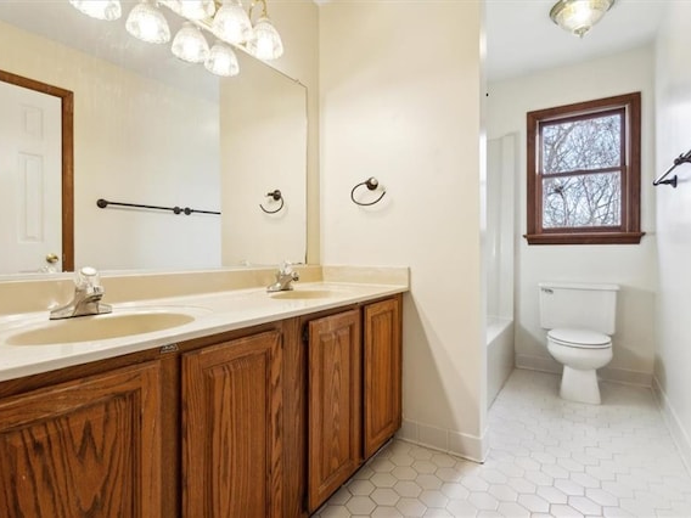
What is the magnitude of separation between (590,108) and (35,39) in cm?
335

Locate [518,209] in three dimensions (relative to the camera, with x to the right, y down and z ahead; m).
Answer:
(1.48, -0.42, 3.04)

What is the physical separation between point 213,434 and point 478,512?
42.4 inches

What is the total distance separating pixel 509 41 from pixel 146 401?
300 cm

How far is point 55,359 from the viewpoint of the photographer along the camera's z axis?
2.00ft

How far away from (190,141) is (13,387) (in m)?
1.14

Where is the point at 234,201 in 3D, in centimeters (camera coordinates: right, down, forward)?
(-53, -28, 168)

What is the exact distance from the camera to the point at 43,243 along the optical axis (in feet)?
3.52

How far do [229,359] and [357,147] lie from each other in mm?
1468

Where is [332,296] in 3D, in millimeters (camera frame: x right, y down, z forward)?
(-60, 172, 1630)

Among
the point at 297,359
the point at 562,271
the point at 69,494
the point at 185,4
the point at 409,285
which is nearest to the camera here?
the point at 69,494

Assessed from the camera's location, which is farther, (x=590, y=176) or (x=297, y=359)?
(x=590, y=176)

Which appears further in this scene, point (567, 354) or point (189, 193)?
point (567, 354)

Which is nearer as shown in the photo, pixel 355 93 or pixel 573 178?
pixel 355 93

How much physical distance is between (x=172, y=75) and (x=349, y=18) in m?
1.17

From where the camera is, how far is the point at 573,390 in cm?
237

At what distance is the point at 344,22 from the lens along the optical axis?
207 cm

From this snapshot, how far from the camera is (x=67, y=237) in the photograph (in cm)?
113

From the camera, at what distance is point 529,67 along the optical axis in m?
2.86

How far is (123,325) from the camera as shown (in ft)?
3.57

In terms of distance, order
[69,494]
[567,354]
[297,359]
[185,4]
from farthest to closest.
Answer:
[567,354]
[185,4]
[297,359]
[69,494]

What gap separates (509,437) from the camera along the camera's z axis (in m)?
1.90

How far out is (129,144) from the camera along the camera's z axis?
4.19 ft
